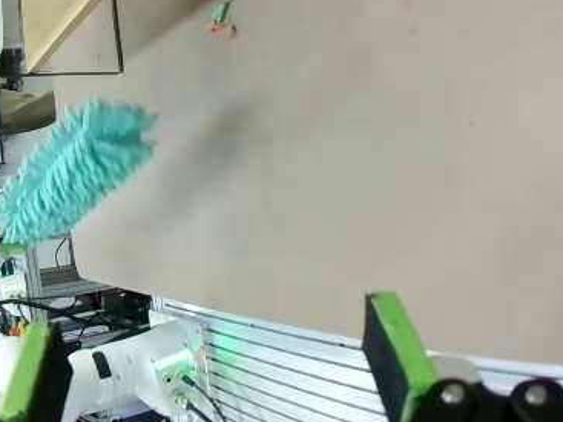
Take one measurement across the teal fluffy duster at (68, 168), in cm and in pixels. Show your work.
True size ≈ 8.9 cm
Edges: (45, 143), (99, 202)
Size in the image = √((99 - 45)² + (202 - 143)²) = 80 px
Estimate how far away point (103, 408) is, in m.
1.019
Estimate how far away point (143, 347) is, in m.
1.046
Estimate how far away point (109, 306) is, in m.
2.782
